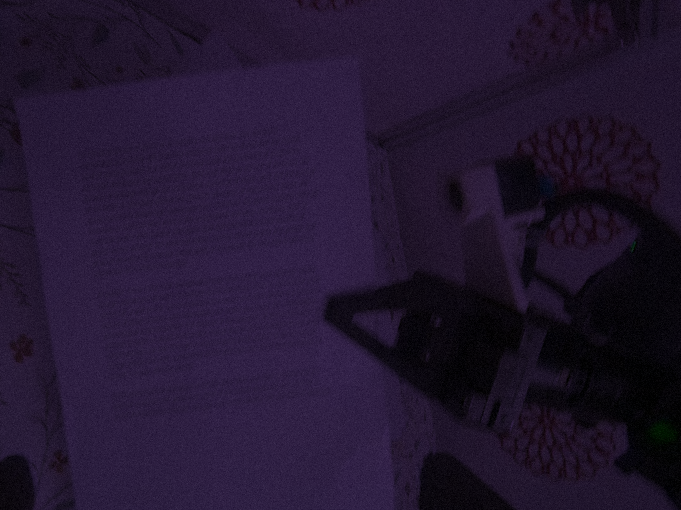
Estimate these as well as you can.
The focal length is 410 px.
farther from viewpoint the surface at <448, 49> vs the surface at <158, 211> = surface at <448, 49>
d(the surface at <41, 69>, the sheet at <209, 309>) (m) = 0.240
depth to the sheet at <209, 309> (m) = 0.254
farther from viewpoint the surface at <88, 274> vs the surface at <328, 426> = surface at <328, 426>
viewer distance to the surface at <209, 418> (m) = 0.262
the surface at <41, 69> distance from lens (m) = 0.287
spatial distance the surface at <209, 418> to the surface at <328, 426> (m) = 0.080
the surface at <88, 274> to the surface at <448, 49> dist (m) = 0.658
